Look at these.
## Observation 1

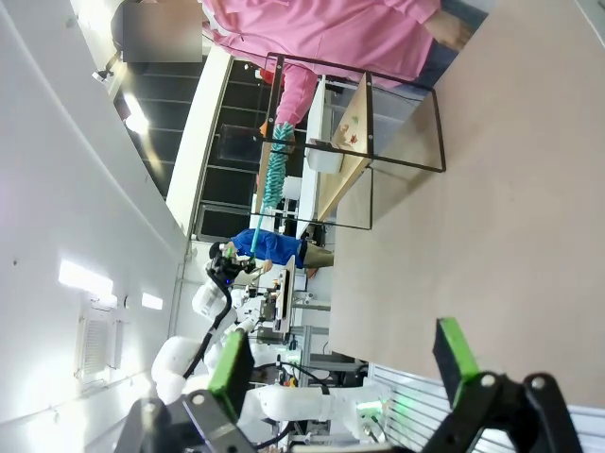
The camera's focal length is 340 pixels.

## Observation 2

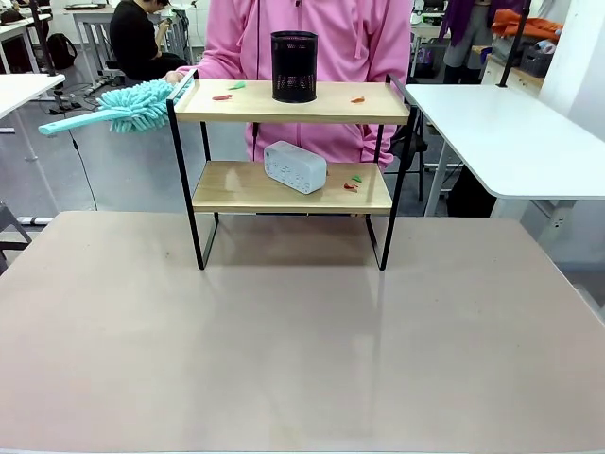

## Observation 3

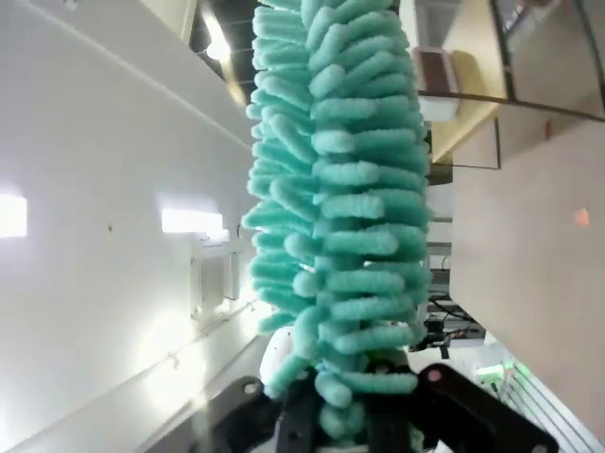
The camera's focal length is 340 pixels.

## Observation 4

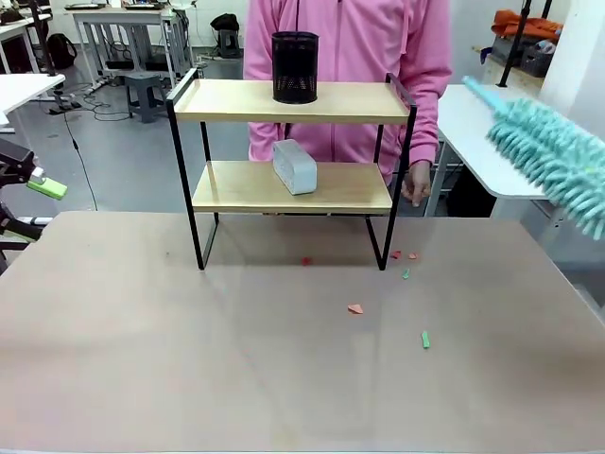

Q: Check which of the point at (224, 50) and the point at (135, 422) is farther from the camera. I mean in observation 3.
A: That would be the point at (224, 50).
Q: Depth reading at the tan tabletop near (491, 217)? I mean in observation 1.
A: 0.411 m, roughly.
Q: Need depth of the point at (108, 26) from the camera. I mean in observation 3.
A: 1.576 m or so.
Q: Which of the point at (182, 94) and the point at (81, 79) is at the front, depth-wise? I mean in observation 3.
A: Closer: the point at (81, 79)
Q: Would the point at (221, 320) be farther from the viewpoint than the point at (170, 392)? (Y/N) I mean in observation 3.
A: Y
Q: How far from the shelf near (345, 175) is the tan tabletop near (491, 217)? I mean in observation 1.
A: Roughly 0.313 m.
